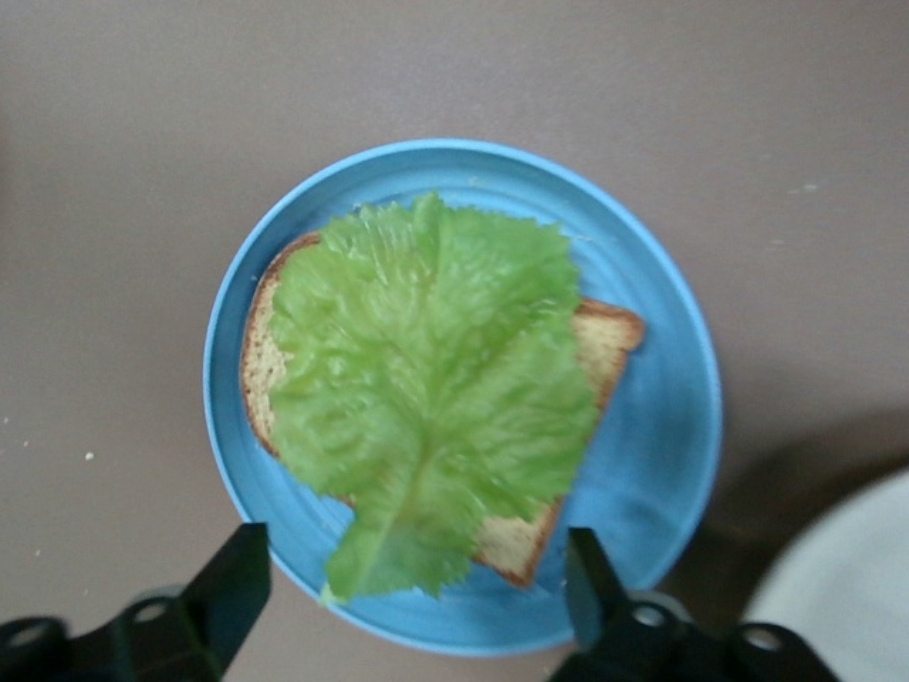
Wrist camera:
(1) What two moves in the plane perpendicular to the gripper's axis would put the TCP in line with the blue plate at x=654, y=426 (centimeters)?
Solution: 8.2 centimeters to the right / 2.6 centimeters up
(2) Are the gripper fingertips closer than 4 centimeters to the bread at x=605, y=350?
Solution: No
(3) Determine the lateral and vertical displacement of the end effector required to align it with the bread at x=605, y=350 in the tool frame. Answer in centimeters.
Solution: 6.1 centimeters to the right / 5.4 centimeters up
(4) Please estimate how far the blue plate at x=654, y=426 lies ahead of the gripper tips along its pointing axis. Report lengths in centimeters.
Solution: 3.6 centimeters
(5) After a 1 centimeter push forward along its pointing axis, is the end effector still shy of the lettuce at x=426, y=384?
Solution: Yes
